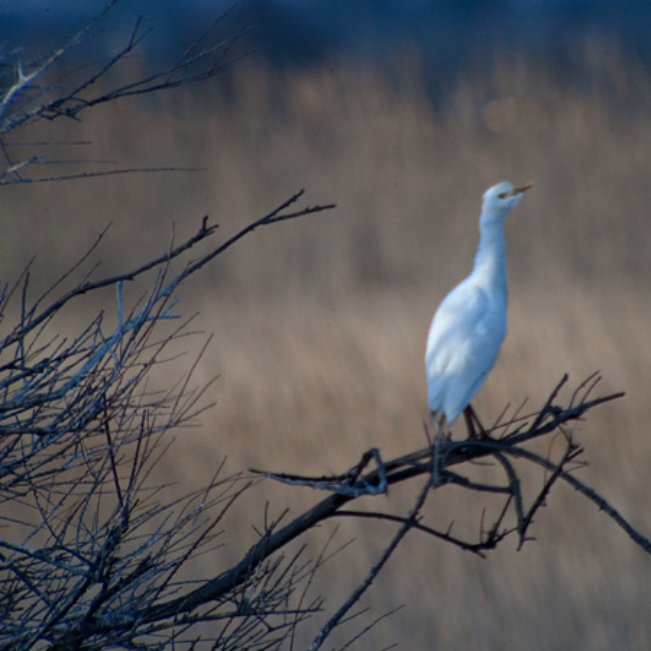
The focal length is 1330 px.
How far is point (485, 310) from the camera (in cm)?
214.8
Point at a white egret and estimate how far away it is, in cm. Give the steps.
Position in the image: (470, 318)
Endpoints: (439, 437), (508, 183)
Span in pixels = sqrt((508 - 439)**2 + (437 - 183)**2) = 263 px
Actual span ~ 42.0 cm
Distance from the camera = focal length * actual span / span in pixels = 1330 * 42.0 / 263 = 212.4 cm
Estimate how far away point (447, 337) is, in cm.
211.3
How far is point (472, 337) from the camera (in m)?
2.107
